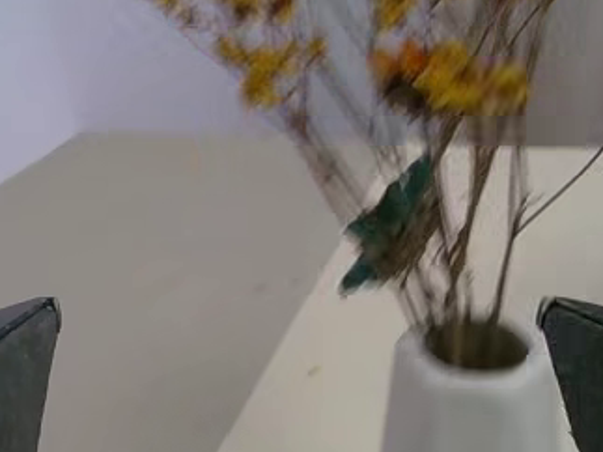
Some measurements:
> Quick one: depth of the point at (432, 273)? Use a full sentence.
From the lens, the point at (432, 273) is about 22.3 centimetres away.
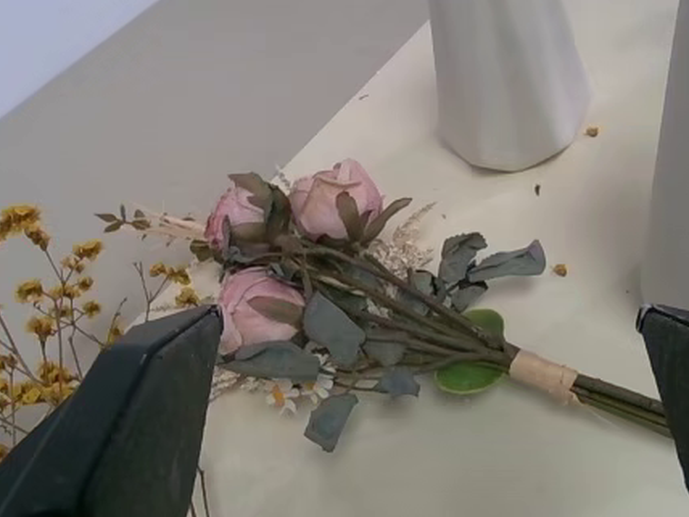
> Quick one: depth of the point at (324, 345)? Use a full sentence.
From the lens, the point at (324, 345) is about 25.5 centimetres away.
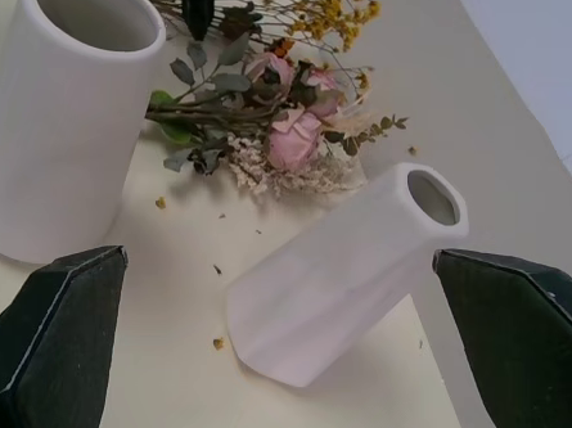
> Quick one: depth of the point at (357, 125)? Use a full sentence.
From the lens, the point at (357, 125) is about 45.2 centimetres away.
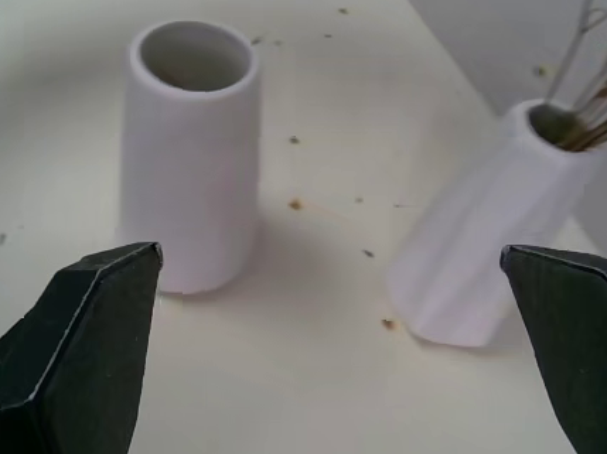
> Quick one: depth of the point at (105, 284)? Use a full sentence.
From the lens, the point at (105, 284) is about 7.5 centimetres away.
